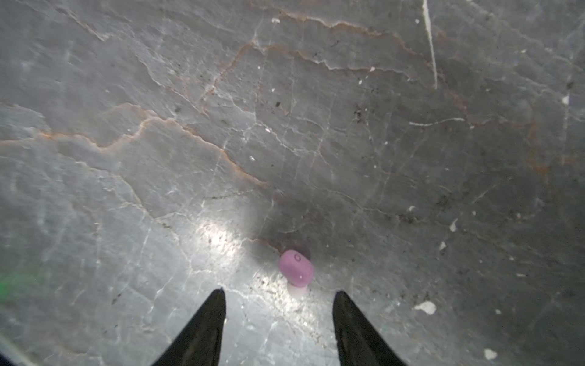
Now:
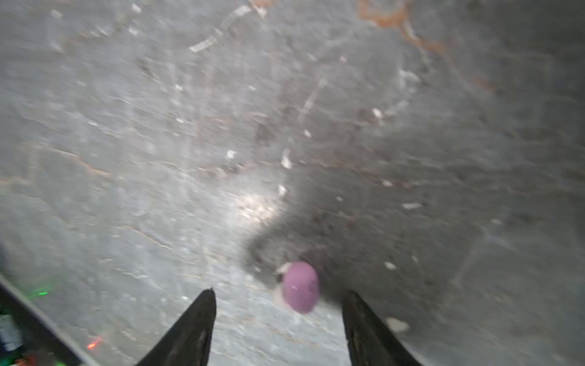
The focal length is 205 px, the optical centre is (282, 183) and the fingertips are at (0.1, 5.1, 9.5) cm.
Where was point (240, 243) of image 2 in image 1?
[391, 279]
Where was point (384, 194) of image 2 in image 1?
[508, 264]
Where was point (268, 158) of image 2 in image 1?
[440, 220]
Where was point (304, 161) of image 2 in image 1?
[466, 230]
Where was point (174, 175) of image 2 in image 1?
[349, 208]
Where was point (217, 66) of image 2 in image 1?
[426, 143]
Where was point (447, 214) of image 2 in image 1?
[537, 284]
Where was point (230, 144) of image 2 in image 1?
[414, 201]
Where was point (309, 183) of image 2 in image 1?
[464, 246]
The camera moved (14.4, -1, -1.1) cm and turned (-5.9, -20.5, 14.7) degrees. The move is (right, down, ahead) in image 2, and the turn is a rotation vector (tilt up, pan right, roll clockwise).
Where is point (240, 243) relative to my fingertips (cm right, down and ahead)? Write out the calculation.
In image 1: (391, 279)
Lens distortion: small
Corrected for the turn = (391, 279) rotated by (5.9, 20.5, -14.7) degrees = (533, 232)
Parallax in x = 533 - 240 = 293 px
Pixels from centre = 533 - 282 = 251 px
Depth = (focal length * move right - pixels from centre * move ahead) / parallax = (205 * 14.4 - 251 * (-1.1)) / 293 = (2952 - (-276.1)) / 293 = 3228.1 / 293 = 11.0 cm
Right of the camera ≈ -2.2 cm
Down from the camera ≈ 3.0 cm
From the fingertips = (right, down, depth) - fingertips = (-2.2, 3.0, 11.0) - (0.1, 5.1, 9.5) = (-2.3, -2.1, 1.5) cm
Is that point where the fingertips would close? no
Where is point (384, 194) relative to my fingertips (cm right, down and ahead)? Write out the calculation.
In image 1: (508, 264)
Lens distortion: small
Corrected for the turn = (508, 264) rotated by (5.9, 20.5, -14.7) degrees = (809, 177)
Parallax in x = 809 - 384 = 425 px
Pixels from centre = 809 - 282 = 527 px
Depth = (focal length * move right - pixels from centre * move ahead) / parallax = (205 * 14.4 - 527 * (-1.1)) / 425 = (2952 - (-579.7)) / 425 = 3531.7 / 425 = 8.3 cm
Right of the camera = (x - centre x) * depth / focal length = (384 - 282) * 8.3 / 205 = 4.1 cm
Down from the camera = (y - centre y) * depth / focal length = (194 - 183) * 8.3 / 205 = 0.4 cm
From the fingertips = (right, down, depth) - fingertips = (4.1, 0.4, 8.3) - (0.1, 5.1, 9.5) = (4.0, -4.7, -1.2) cm
Is that point where the fingertips would close? no
